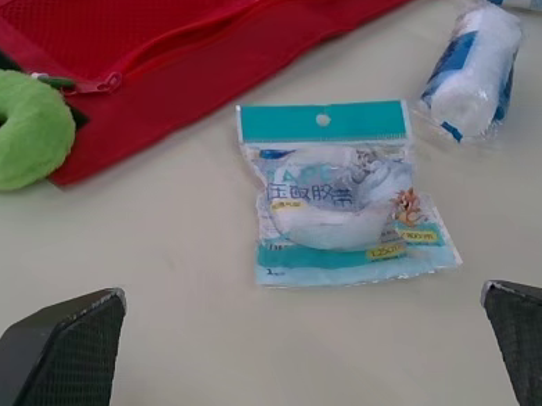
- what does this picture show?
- it shows a teal and clear packet on a pale tabletop between two dark gripper fingers, with a red zippered fabric item, a fuzzy green thing and a wrapped white roll around it.
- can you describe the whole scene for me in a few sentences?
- a clear plastic packet with a teal top strip and a cartoon animal printed on it lies on a pale surface, with white material inside. a red fabric item with a zipper and a fuzzy green object are at the upper left, and a white roll in clear wrapping is at the upper right. two dark gripper fingers poke in from the left and right edges.
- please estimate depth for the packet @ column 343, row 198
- It's about 220 mm away.
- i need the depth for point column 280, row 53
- Looks like 300 mm.
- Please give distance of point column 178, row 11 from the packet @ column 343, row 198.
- That's roughly 165 mm.
